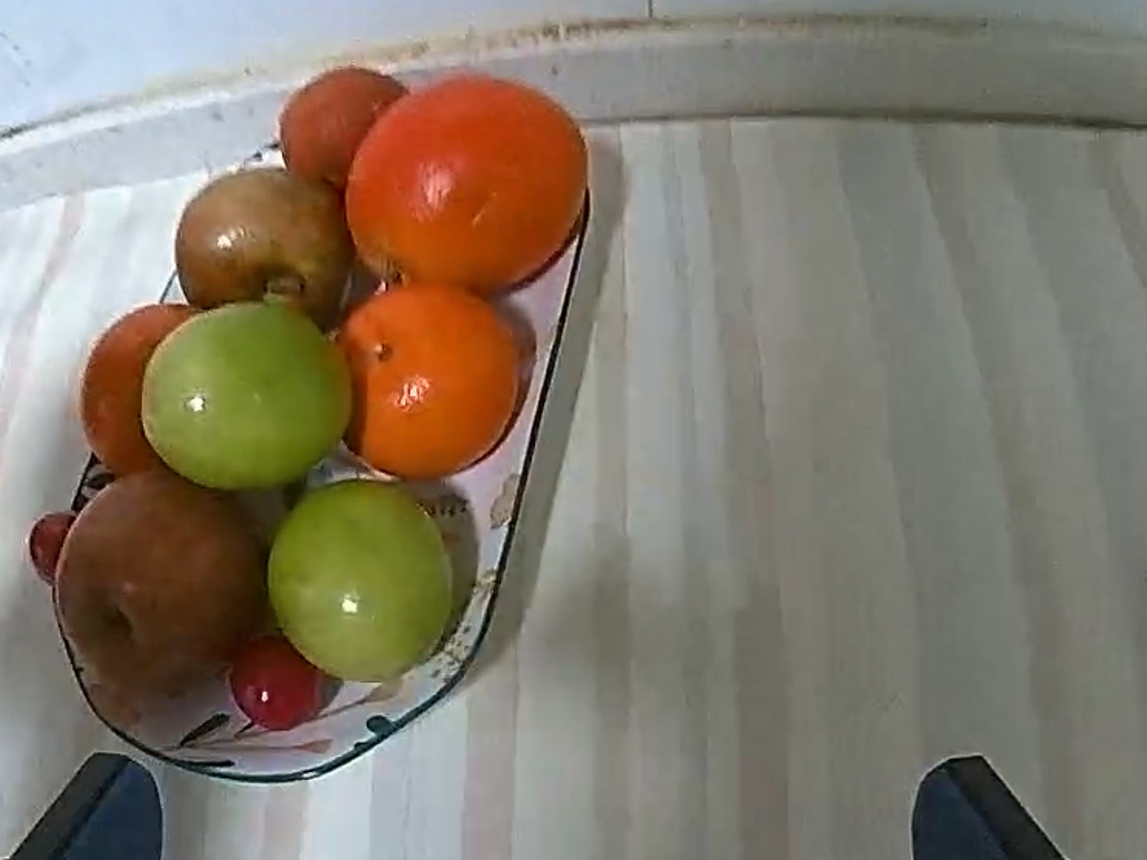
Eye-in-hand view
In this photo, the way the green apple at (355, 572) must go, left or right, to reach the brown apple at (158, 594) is left.
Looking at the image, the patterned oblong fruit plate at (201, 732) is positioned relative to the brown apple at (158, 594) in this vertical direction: down.
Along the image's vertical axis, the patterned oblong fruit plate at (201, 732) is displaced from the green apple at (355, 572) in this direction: down.
